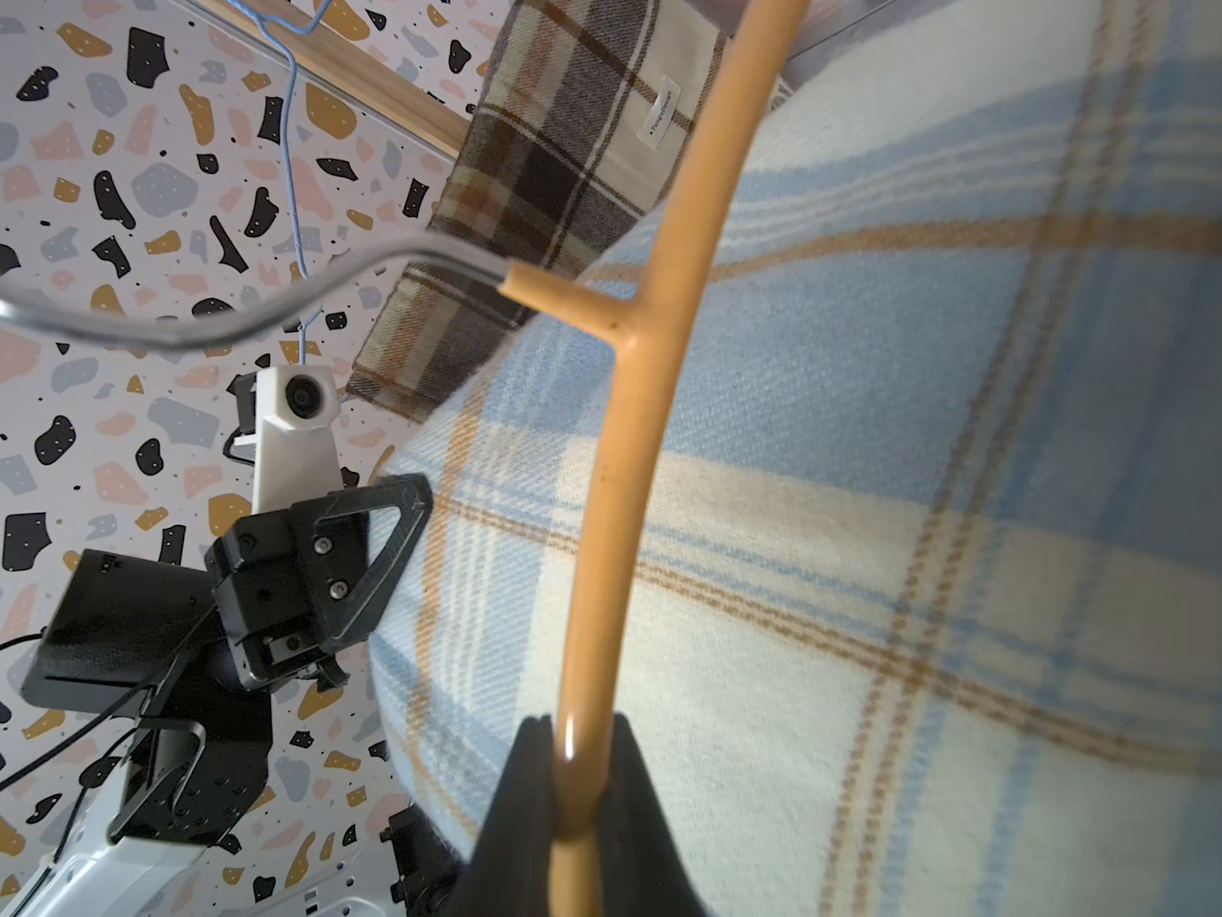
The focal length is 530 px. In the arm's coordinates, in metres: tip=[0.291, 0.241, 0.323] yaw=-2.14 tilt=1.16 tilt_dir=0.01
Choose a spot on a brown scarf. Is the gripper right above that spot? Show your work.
Brown scarf: pixel (567, 136)
Where the gripper would land: (748, 732)
Offset right in the image ≈ -0.157 m
Offset up in the image ≈ 0.385 m
Image right, in the arm's axes = (cos(yaw), sin(yaw)) = (cos(-2.14), sin(-2.14)) = (-0.539, -0.842)
Image up, in the arm's axes = (-sin(yaw), cos(yaw)) = (0.842, -0.539)
Move = offset right × image right + offset up × image up = -0.157 × (-0.539, -0.842) + 0.385 × (0.842, -0.539) = (0.409, -0.075) m
Goal = tip + move = (0.291, 0.241) + (0.409, -0.075) = (0.700, 0.166) m
Length of the move = √(0.409² + (-0.075)²) = 0.416 m
Lined up (within 0.02 m)? 0.416 ≥ 0.02, so no
